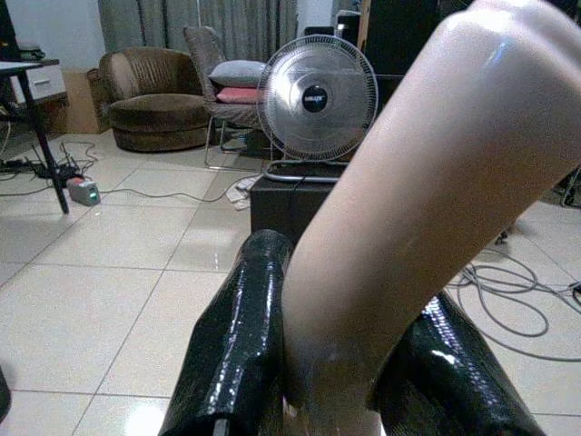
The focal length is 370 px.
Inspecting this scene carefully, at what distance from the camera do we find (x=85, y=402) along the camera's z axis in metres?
0.86

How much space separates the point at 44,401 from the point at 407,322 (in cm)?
109.4

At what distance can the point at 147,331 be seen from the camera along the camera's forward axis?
3.407 ft

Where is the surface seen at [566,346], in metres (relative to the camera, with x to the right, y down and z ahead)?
(0.764, 0.364, 1.026)

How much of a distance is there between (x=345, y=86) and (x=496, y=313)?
863 mm

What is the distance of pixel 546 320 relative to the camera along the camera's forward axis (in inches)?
43.62

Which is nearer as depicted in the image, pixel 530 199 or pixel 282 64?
pixel 530 199

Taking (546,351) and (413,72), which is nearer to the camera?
(413,72)

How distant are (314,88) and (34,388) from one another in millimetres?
1150

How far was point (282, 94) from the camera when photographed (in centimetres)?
123.9

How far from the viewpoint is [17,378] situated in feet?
2.99

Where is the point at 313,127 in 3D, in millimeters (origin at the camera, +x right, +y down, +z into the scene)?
(73, -302, 1258)

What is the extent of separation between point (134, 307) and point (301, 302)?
46.77 inches

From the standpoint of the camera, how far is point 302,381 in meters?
0.07

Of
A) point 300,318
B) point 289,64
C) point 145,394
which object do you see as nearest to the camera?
point 300,318

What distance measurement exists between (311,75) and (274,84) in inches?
5.05

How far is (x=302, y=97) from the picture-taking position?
4.047 feet

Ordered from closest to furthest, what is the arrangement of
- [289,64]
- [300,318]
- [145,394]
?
[300,318] → [145,394] → [289,64]

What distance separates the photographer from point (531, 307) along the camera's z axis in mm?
1152

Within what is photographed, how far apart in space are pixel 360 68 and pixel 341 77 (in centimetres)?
6.7

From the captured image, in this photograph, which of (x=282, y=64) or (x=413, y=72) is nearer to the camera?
(x=413, y=72)

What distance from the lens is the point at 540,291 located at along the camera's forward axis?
1218 mm

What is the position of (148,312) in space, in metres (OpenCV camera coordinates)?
(-0.432, 0.291, 1.097)
